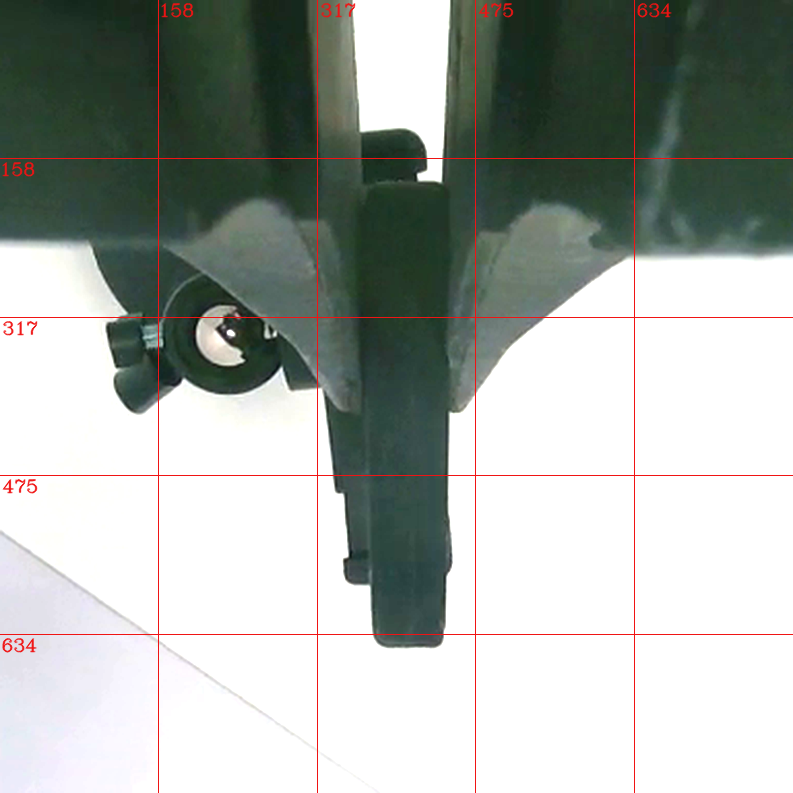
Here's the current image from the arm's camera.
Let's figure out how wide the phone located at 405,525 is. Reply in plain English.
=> Something like 0.5 in.
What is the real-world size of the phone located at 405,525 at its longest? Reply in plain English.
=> close to 2.8 in
